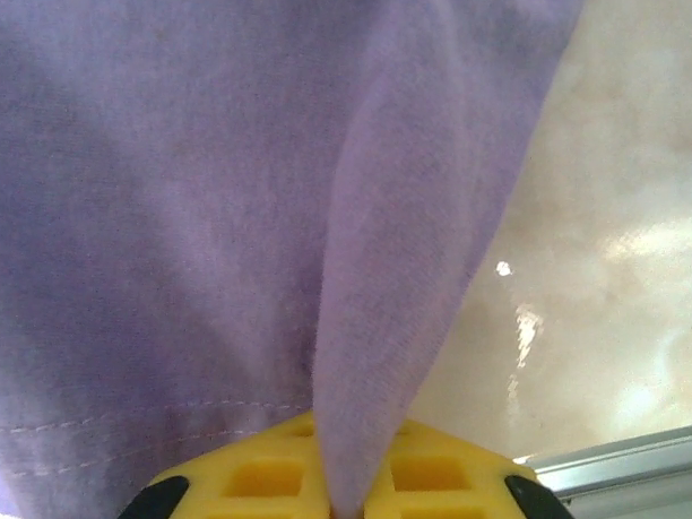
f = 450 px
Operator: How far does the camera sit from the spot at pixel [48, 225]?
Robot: Approx. 7.6 centimeters.
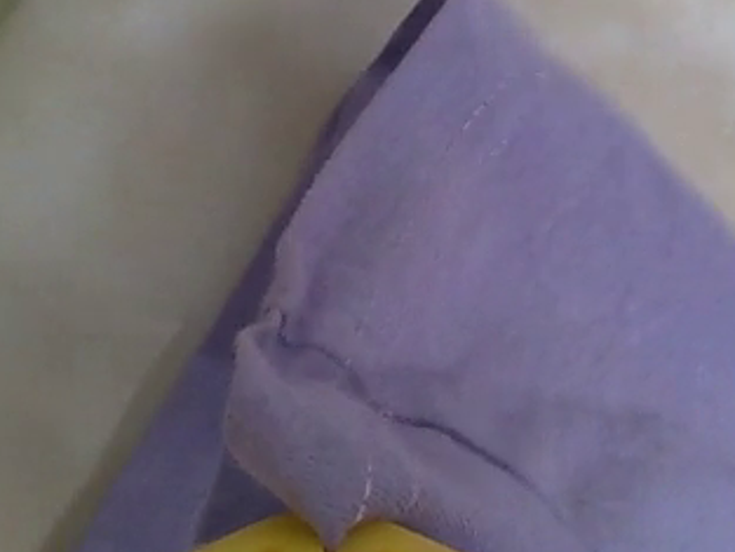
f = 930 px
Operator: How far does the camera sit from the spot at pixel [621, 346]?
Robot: Approx. 18.8 centimeters.
